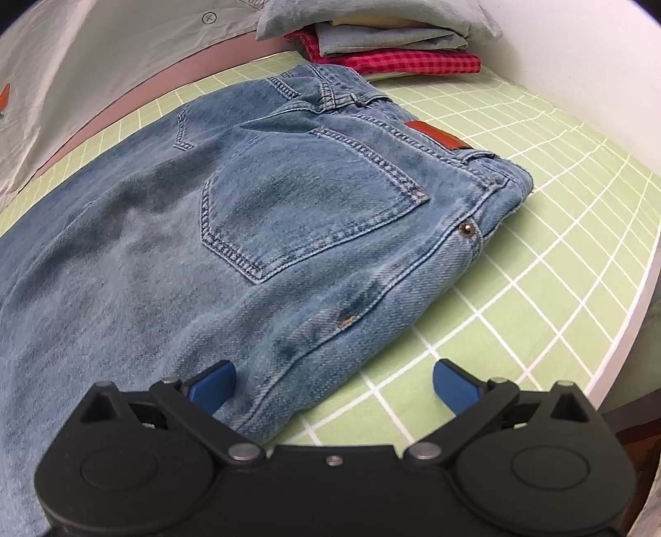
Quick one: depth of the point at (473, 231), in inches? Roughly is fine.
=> 6in
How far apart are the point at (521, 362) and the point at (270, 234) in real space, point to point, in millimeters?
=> 178mm
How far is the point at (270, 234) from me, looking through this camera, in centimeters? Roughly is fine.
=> 20cm
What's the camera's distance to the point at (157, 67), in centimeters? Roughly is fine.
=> 41cm
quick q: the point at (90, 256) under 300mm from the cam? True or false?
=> true
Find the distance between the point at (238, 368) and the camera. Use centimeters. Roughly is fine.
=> 15cm
